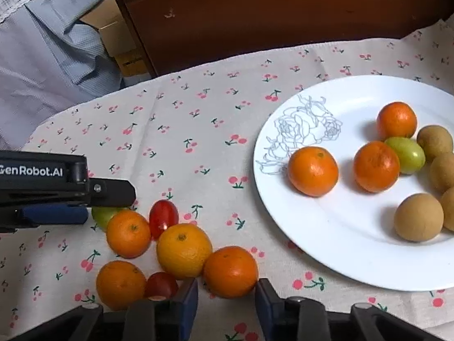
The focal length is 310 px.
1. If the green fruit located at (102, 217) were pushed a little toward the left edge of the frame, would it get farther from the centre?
yes
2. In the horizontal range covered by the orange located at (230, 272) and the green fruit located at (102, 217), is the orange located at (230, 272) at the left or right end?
right
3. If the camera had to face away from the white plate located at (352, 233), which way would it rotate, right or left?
left
